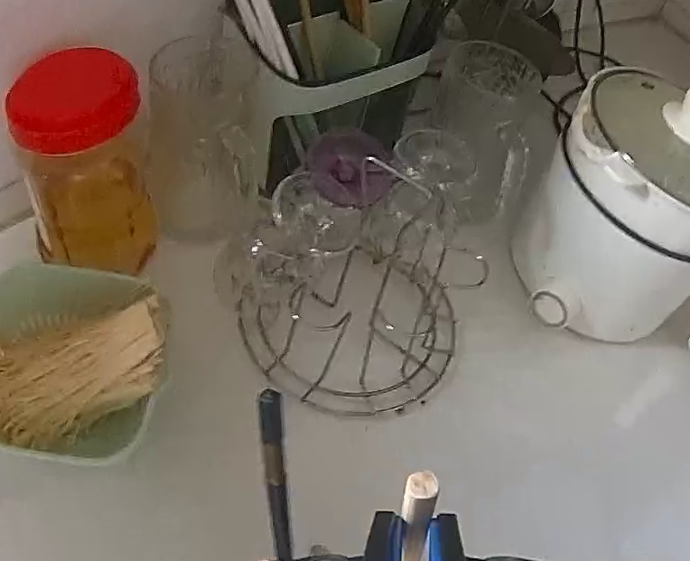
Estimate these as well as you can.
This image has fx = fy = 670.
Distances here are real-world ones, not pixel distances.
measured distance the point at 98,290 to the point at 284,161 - 7 inches
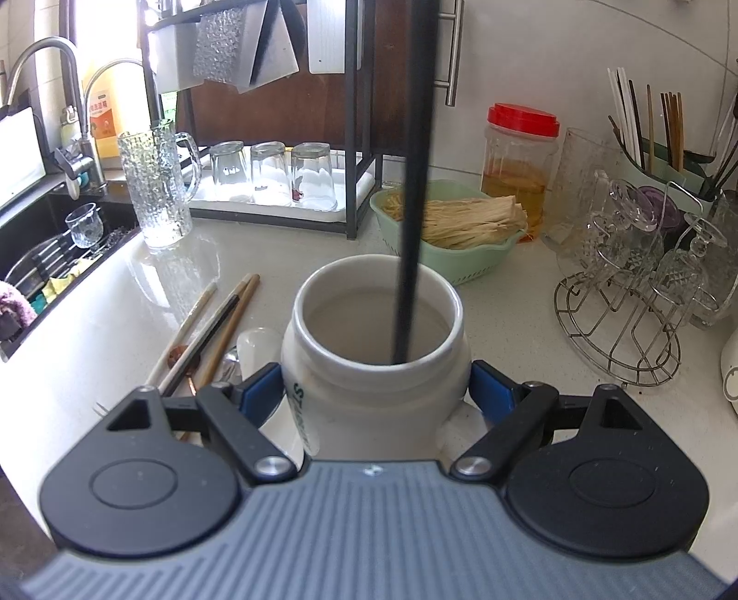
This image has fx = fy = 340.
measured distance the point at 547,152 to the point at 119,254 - 23 inches
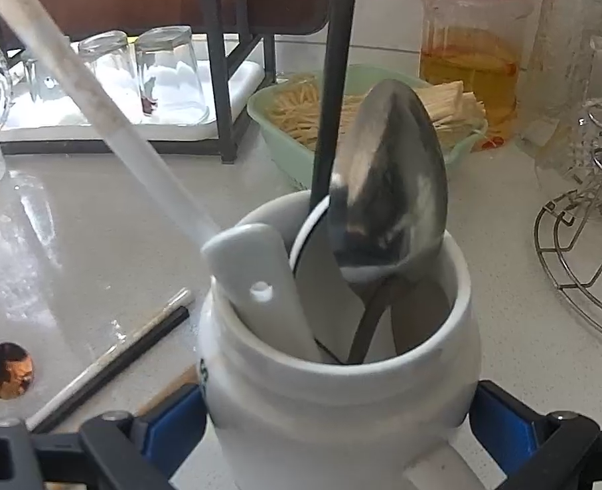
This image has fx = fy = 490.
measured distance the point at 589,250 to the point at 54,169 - 18 inches
